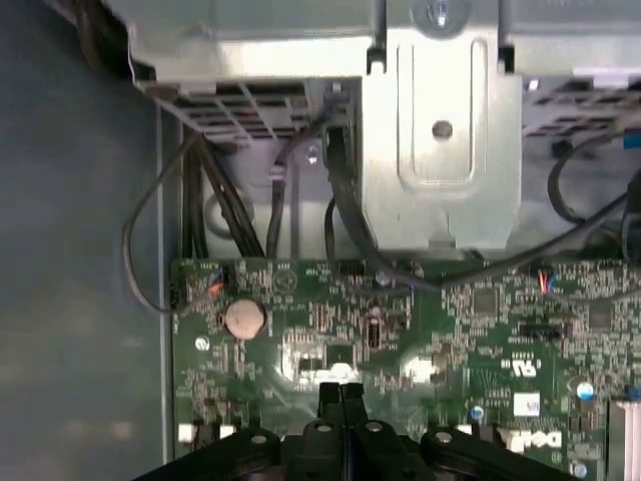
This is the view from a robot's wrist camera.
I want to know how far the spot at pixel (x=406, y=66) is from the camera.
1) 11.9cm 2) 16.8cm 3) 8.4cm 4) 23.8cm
1
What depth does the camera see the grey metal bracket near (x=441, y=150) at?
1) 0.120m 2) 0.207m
1
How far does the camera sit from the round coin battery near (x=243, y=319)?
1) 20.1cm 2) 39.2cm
1
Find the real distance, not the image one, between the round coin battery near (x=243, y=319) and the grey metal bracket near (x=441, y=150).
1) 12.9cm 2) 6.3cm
1
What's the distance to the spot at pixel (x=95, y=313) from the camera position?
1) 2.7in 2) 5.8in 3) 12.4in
2
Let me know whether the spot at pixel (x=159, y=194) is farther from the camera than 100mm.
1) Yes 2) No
1
